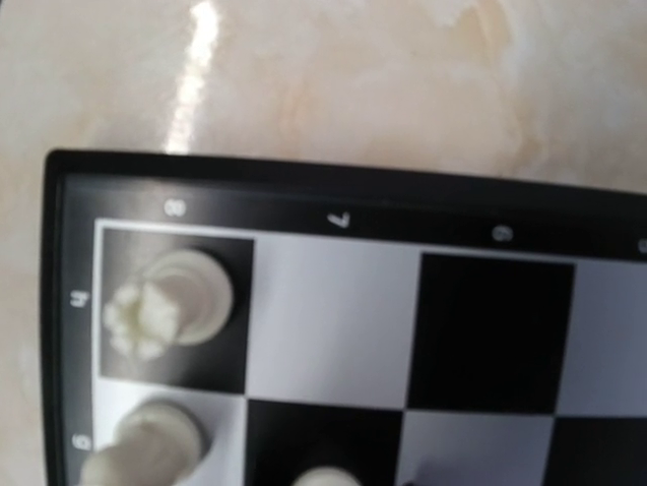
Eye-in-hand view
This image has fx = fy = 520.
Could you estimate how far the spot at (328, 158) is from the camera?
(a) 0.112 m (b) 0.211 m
(a) 0.112 m

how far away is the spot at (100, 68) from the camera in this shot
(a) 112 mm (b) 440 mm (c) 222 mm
(a) 112 mm

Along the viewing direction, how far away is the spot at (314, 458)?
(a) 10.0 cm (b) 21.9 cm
(a) 10.0 cm

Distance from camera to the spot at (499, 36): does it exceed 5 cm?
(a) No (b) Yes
(b) Yes

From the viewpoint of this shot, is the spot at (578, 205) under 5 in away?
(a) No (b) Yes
(b) Yes

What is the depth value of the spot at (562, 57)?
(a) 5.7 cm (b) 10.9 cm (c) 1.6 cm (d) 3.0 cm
(b) 10.9 cm

